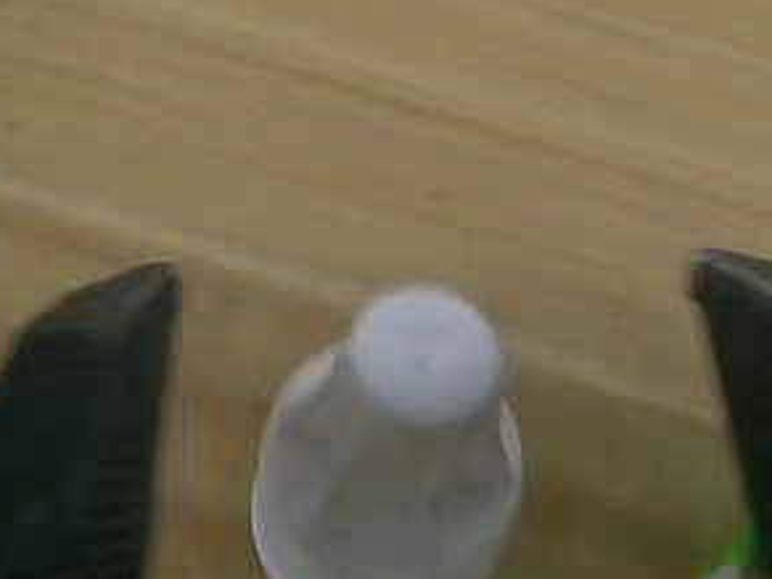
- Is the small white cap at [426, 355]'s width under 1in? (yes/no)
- yes
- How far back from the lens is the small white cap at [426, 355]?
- Around 4in.
